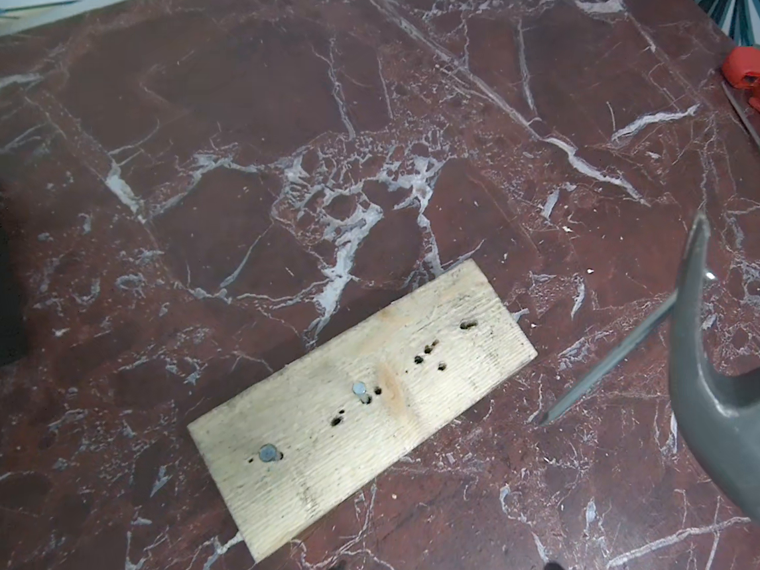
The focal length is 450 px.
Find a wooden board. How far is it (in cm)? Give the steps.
Location: (440, 346)
Endpoints: (222, 494), (502, 304)
Size in pixels = √((502 − 222)² + (494 − 304)²) = 338 px
Physical size ≈ 19.8 cm
Depth = focal length × physical size ÷ size in pixels = 450 × 19.8 ÷ 338 = 26.4 cm
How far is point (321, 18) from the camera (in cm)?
41.2
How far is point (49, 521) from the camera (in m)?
0.250
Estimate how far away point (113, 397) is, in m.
0.277
